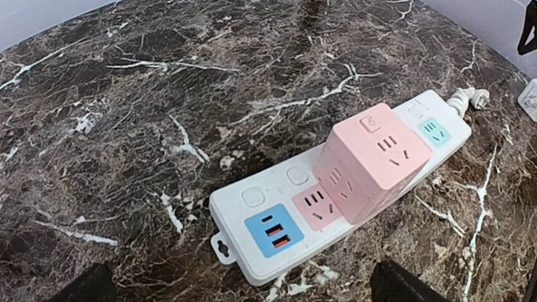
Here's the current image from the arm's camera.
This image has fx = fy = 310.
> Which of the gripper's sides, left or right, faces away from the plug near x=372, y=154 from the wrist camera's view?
left
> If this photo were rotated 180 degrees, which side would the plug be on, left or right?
left
